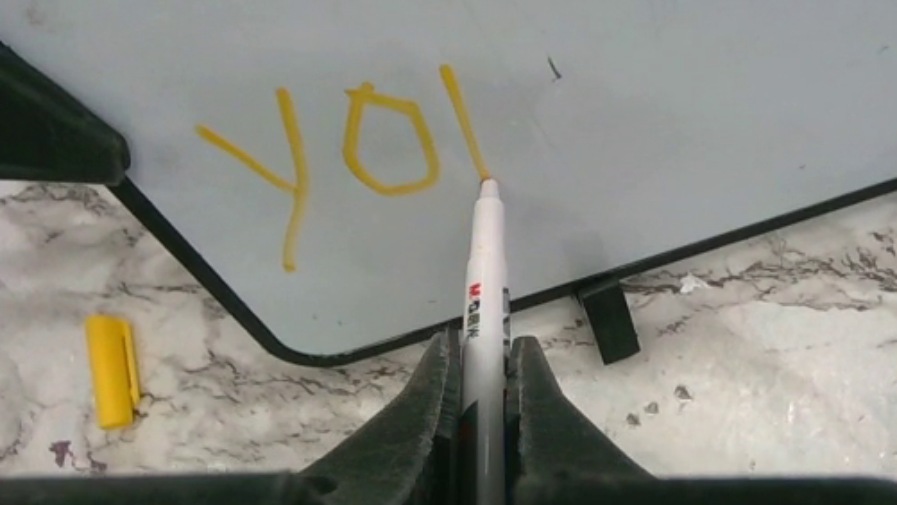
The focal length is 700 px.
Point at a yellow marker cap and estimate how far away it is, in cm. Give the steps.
Position in the image: (108, 333)
Opposite edges: (106, 315), (121, 427)
Span in pixels = sqrt((121 - 106)^2 + (427 - 315)^2) = 113 px
Real span: about 4.2 cm
Depth = focal length * real span / span in pixels = 700 * 4.2 / 113 = 26.0 cm
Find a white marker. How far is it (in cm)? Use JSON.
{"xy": [486, 312], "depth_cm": 15.0}
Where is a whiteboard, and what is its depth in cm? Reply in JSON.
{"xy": [704, 34], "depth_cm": 16.5}
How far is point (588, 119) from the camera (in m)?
0.178
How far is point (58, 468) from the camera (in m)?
0.253
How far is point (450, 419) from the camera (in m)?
0.102
